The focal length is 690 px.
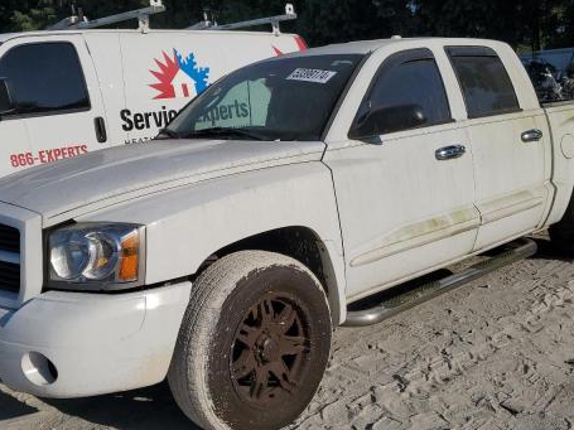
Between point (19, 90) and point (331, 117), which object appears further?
point (19, 90)

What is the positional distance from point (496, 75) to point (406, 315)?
1.77 meters

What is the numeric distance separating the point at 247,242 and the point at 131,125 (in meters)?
3.21

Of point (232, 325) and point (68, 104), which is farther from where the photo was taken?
point (68, 104)

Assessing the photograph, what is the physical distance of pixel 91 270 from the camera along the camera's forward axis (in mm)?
2759

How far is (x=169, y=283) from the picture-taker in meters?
2.83

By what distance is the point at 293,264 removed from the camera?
3.14 metres

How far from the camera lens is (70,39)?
231 inches

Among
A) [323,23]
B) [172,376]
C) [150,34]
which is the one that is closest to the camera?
[172,376]

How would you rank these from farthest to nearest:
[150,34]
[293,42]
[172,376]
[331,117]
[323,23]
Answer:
[323,23] > [293,42] > [150,34] > [331,117] > [172,376]

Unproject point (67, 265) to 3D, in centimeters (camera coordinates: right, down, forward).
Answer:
(-89, 20, 281)

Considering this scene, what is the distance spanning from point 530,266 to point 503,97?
1.43 metres

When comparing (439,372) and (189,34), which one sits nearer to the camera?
(439,372)

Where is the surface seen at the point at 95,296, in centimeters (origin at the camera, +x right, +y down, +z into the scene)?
(-75, 32, 271)

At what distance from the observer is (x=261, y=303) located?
9.97ft

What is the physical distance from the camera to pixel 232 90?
174 inches

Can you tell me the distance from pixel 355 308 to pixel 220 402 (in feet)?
6.29

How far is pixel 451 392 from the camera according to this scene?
136 inches

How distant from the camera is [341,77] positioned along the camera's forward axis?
12.7ft

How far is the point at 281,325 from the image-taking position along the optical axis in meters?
3.13

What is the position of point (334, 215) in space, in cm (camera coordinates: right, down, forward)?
(23, 0, 340)

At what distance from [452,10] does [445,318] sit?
79.1 ft

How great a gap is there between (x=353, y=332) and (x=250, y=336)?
1.45m
